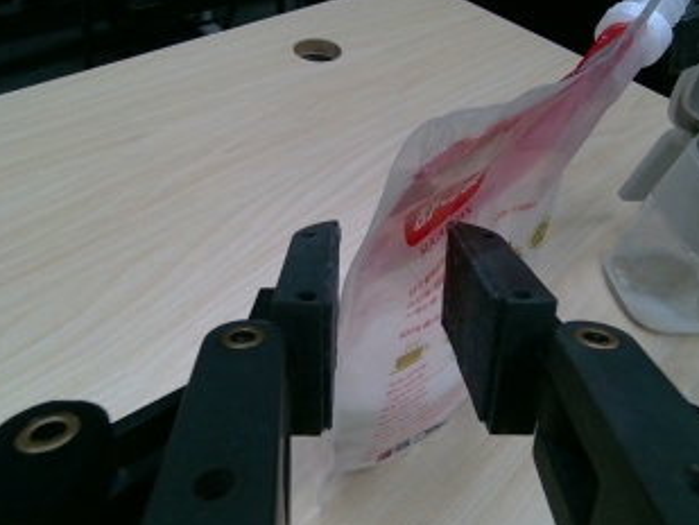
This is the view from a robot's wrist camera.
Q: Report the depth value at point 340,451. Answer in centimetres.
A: I'd estimate 19.3 centimetres.
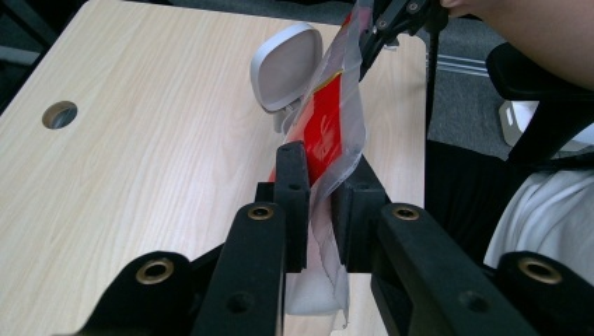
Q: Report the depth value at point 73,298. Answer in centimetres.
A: I'd estimate 32.8 centimetres.
